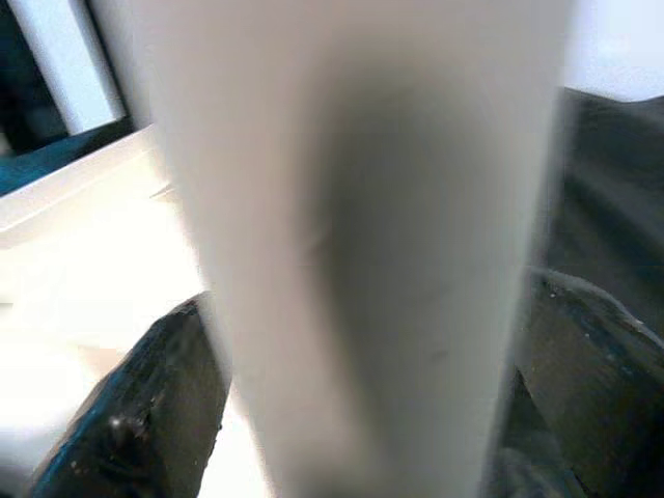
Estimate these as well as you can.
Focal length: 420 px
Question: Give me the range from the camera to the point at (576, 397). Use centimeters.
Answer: Approximately 7.3 cm.

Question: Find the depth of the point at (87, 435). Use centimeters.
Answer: Approximately 5.8 cm.

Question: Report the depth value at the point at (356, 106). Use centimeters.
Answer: Approximately 7.7 cm.

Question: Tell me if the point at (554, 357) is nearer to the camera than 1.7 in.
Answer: Nope.

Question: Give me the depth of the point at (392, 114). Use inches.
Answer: Approximately 3.0 in.

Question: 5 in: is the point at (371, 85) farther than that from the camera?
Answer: Nope.

